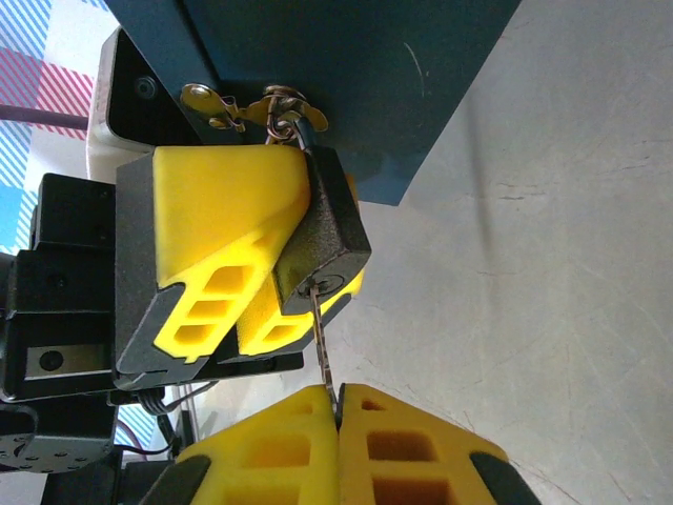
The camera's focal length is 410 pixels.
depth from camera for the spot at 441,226 Measured from the camera, the spot at 441,226 is 0.170 m away.
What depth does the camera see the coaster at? I don't see any coaster in this image.
